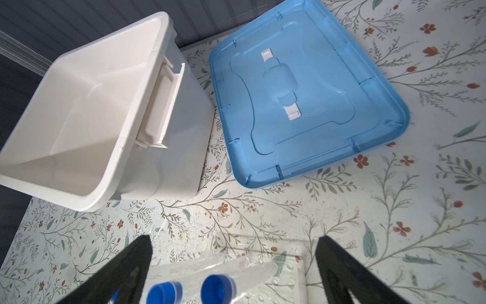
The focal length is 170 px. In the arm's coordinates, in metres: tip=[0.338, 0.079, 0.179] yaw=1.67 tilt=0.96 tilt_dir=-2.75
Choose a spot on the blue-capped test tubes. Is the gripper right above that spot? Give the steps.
Blue-capped test tubes: pixel (218, 287)
Spot straight below the gripper: (278, 237)
Gap right in the image ≈ -0.012 m
Gap up in the image ≈ -0.020 m
Image right, in the arm's axes = (cos(yaw), sin(yaw)) = (cos(1.67), sin(1.67)) = (-0.099, 0.995)
Image up, in the arm's axes = (-sin(yaw), cos(yaw)) = (-0.995, -0.099)
Move = gap right * image right + gap up * image up = -0.012 * (-0.099, 0.995) + (-0.020) * (-0.995, -0.099) = (0.021, -0.010) m
New position = tip + move = (0.338, 0.079) + (0.021, -0.010) = (0.359, 0.069) m
Length of the move = sqrt(0.021^2 + (-0.010)^2) = 0.023 m
Lined up (within 0.02 m)? 0.023 >= 0.02, so no
